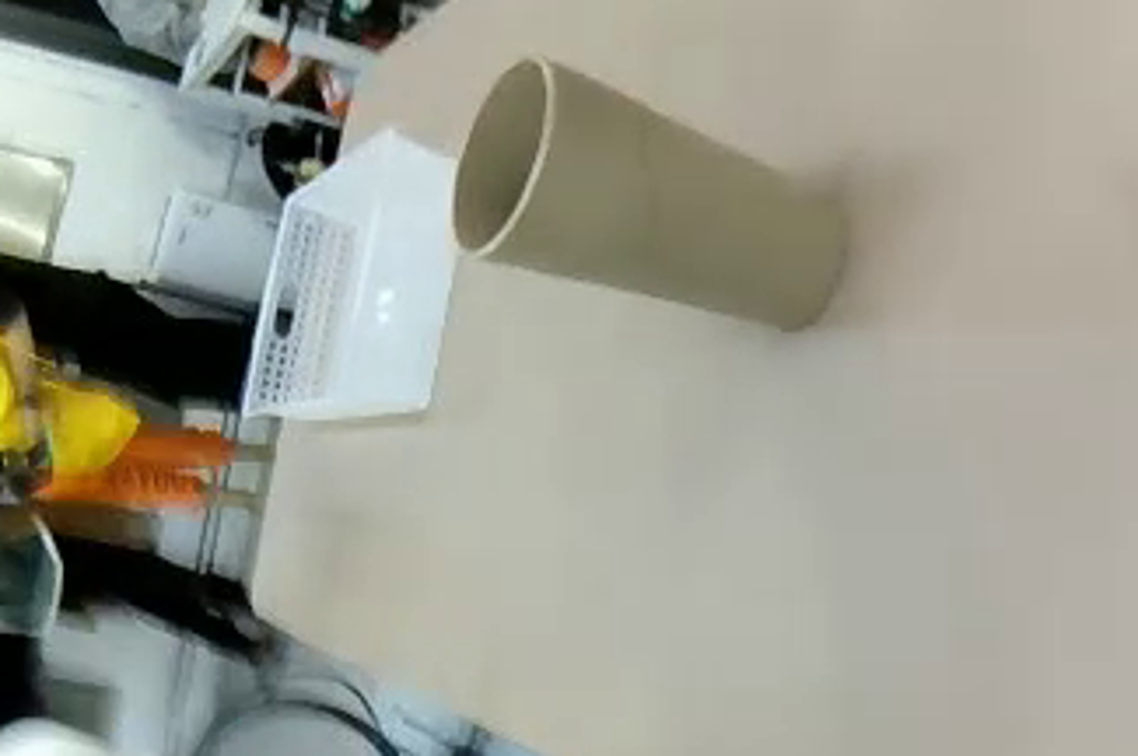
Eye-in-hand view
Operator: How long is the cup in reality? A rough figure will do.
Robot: I'd say 0.17 meters.
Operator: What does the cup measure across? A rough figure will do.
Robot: Maybe 0.07 meters.
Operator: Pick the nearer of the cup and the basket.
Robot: The cup is closer.
